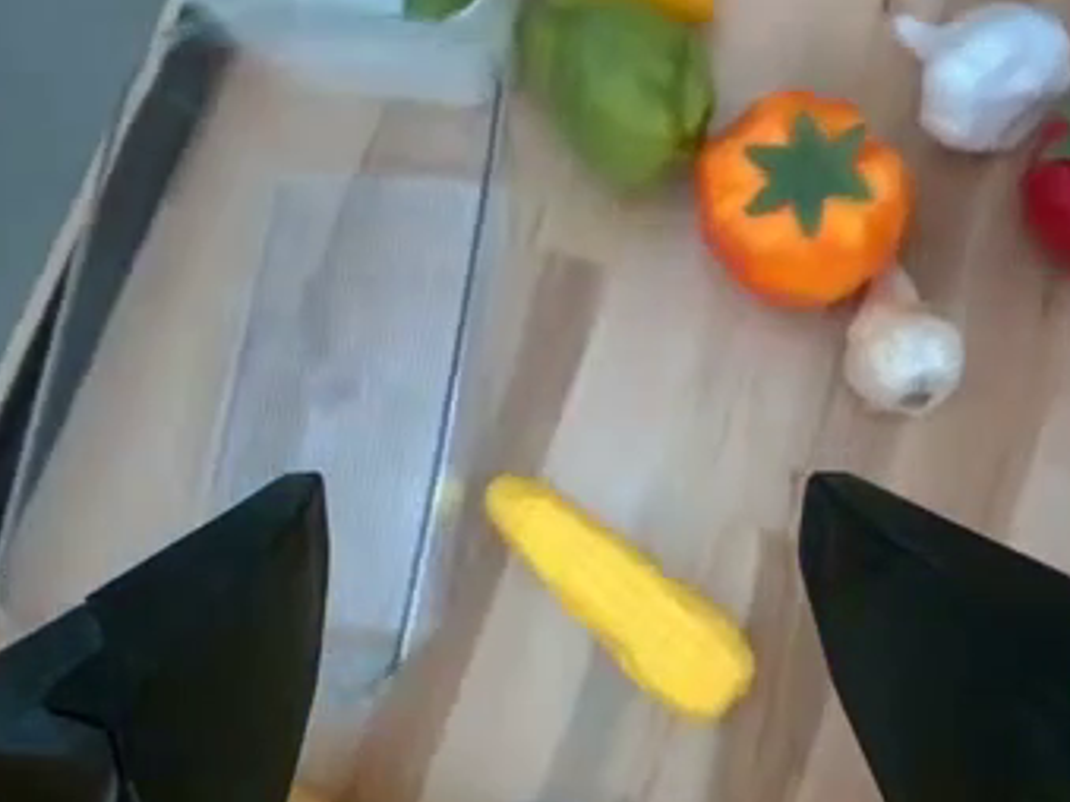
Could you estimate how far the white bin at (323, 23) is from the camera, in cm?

~40.8 centimeters.

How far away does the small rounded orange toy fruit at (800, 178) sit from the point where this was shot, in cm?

~37.1 centimeters.

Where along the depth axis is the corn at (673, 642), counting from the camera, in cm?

~36.5 centimeters.

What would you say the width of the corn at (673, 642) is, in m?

~0.033 meters.

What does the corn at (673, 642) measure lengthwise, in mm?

~117 millimeters.

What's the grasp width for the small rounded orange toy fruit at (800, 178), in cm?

~7.7 centimeters.

